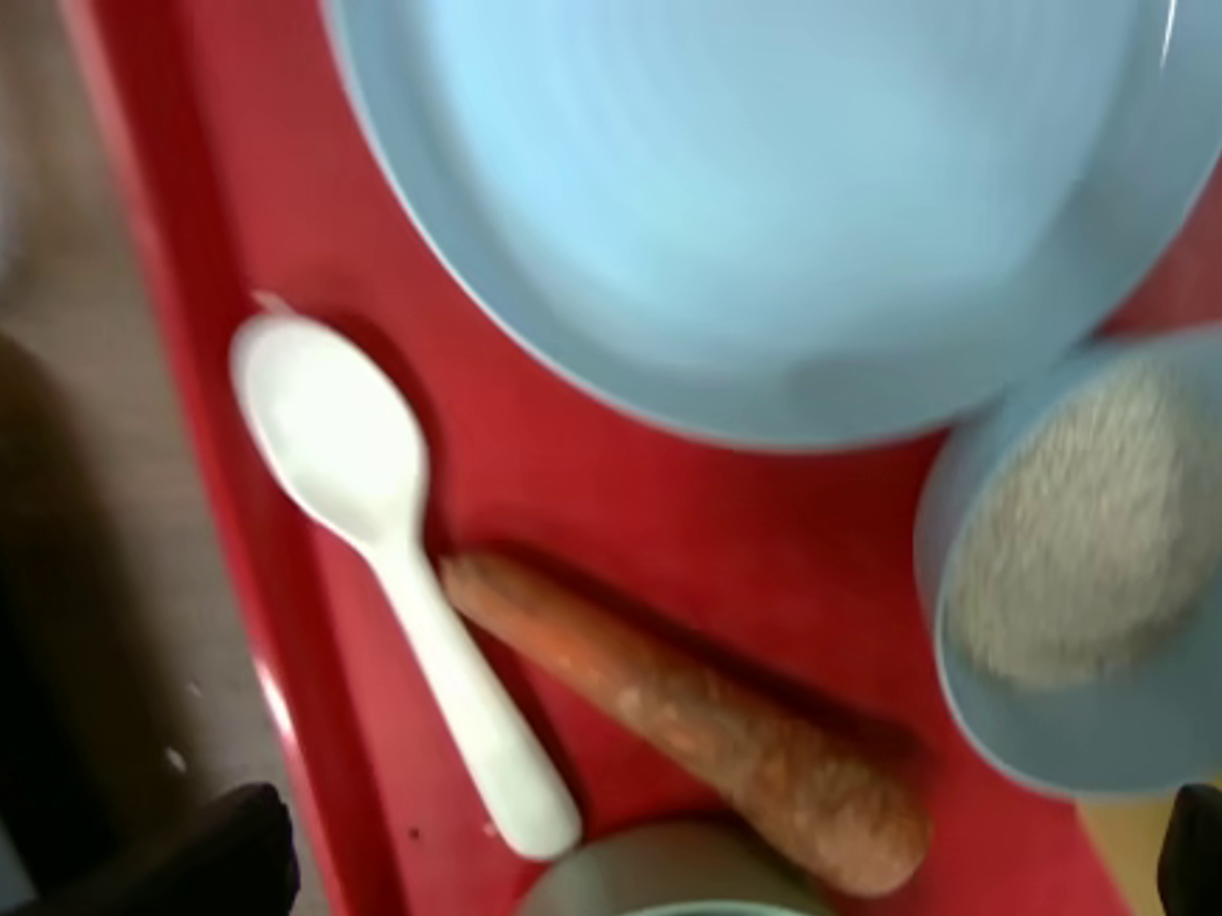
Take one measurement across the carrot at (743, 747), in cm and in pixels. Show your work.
Physical size ≈ 13.9 cm
Edges: (475, 554), (912, 869)
Size in the image = sqrt((912 - 475)^2 + (869 - 554)^2) = 539 px
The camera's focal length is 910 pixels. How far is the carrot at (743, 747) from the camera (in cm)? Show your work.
Depth = focal length * physical size / size in the image = 910 * 13.9 / 539 = 23.5 cm
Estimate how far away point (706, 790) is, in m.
0.262
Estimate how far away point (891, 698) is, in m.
0.265
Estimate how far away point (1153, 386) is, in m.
0.229
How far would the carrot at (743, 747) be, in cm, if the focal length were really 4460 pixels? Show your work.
Depth = focal length * physical size / size in the image = 4460 * 13.9 / 539 = 115.0 cm
